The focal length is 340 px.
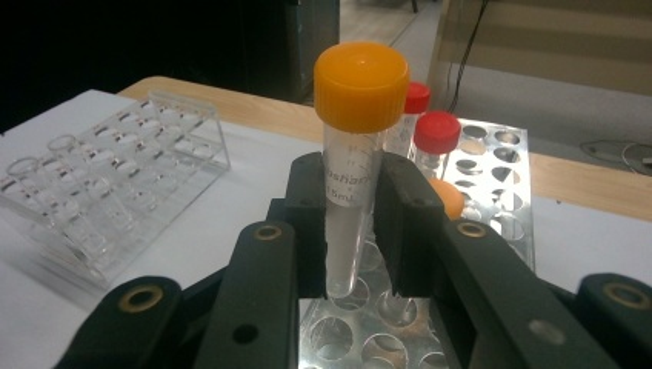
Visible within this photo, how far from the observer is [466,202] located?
0.205m

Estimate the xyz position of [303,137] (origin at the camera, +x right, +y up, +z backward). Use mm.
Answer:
(-28, 59, -423)

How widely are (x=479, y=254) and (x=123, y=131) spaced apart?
29.7cm

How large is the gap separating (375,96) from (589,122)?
2092 mm

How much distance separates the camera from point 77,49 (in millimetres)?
839

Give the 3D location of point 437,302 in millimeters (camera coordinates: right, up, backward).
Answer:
(26, -27, -77)

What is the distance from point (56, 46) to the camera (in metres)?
0.786

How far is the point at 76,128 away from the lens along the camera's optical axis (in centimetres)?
41.0

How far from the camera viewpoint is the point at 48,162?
0.818 ft

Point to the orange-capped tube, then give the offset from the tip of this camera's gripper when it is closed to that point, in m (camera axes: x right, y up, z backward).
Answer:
[354,154], offset (-0.002, 0.013, 0.036)

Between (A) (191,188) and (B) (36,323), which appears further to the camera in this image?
(A) (191,188)

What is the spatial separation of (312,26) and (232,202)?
1.503m

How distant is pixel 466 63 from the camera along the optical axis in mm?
1323

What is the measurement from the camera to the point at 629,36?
1089 mm

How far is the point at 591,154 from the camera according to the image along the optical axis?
1.472 meters

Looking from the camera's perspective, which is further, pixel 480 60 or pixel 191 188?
pixel 480 60

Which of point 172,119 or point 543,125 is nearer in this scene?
point 172,119

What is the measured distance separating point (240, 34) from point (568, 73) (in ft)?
4.129
